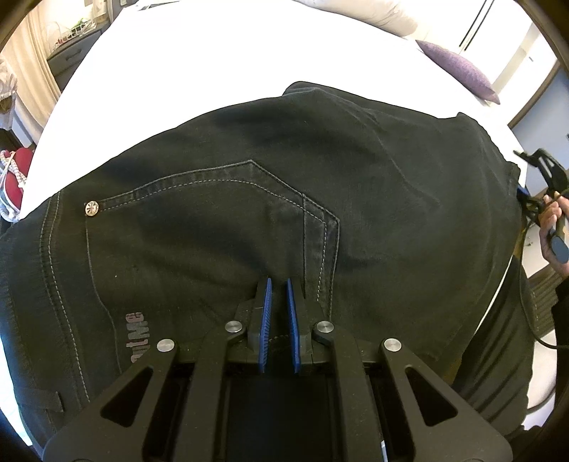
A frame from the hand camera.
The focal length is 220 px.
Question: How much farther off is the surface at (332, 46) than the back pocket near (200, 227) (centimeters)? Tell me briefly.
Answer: Roughly 25.9 cm.

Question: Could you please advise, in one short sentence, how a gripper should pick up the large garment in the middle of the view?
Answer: Pinch a raised fold or edge of the fabric firmly and lift slowly so it doesn't slip.

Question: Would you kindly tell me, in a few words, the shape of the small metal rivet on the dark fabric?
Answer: Small and round

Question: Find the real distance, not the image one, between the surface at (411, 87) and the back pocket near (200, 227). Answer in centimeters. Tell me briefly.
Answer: Around 56.9 cm, point to point.

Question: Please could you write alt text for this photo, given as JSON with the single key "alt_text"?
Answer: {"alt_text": "Black jeans spread on a white surface, with a gripper in the foreground and a hand holding another gripper at the right."}

